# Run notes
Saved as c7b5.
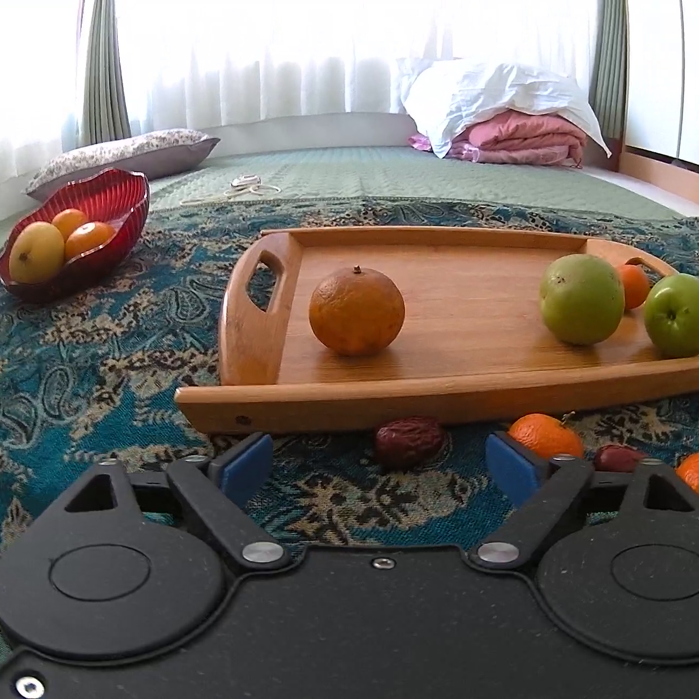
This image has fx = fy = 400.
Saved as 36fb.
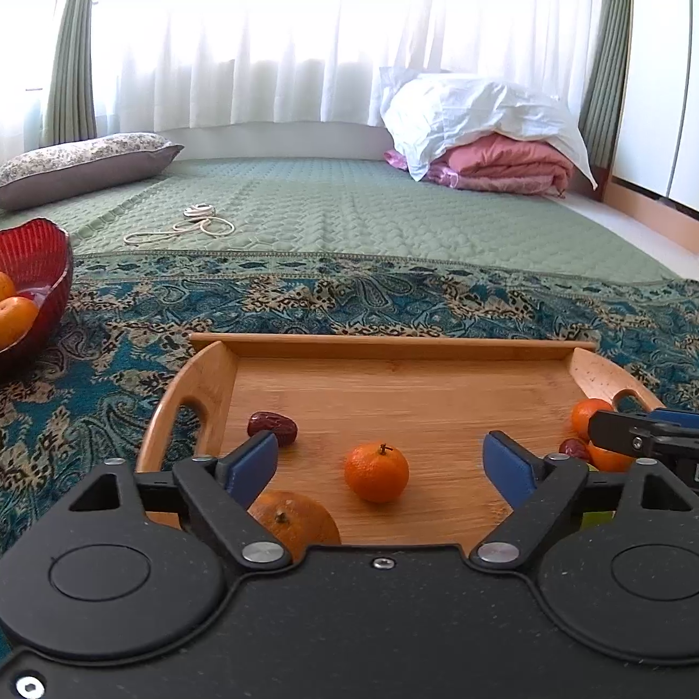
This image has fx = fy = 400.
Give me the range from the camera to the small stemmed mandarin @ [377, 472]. 20.8 cm
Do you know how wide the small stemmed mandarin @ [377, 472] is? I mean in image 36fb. 3.6 cm
